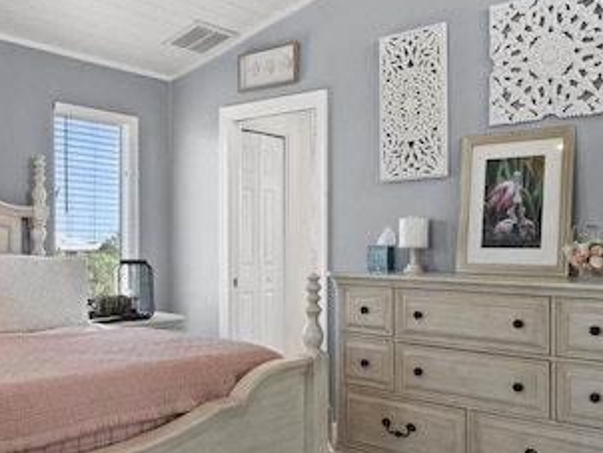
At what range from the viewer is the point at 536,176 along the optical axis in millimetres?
3184

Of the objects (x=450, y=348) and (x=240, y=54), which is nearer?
(x=450, y=348)

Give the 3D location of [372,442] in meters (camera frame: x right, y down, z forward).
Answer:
(0.33, 1.01, 3.25)

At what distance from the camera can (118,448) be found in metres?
1.99

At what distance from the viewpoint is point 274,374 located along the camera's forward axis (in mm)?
2495

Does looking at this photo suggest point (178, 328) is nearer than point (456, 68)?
No

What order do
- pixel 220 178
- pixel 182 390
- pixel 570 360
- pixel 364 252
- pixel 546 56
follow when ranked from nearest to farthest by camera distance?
pixel 182 390
pixel 570 360
pixel 546 56
pixel 364 252
pixel 220 178

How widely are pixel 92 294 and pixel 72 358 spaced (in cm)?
216

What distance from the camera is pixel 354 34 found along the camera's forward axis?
12.8ft

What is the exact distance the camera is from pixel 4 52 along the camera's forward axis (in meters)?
3.99

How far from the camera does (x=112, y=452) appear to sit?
77.2 inches

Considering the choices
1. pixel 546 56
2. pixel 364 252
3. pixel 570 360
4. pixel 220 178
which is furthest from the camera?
pixel 220 178

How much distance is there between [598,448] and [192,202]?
3.02m

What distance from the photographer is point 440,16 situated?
3567 millimetres

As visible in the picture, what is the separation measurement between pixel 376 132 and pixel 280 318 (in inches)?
80.7

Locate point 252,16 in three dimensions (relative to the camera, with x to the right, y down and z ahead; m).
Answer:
(-0.30, -1.28, 4.25)

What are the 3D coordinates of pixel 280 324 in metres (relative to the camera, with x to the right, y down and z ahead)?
(-0.17, 0.76, 5.36)

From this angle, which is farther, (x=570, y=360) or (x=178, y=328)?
(x=178, y=328)

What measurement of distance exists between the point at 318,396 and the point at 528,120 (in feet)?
5.29

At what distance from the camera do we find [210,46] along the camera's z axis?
4.51m

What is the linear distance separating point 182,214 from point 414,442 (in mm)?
2428

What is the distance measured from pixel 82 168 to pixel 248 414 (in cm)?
260

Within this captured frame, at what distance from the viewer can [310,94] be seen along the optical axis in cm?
409
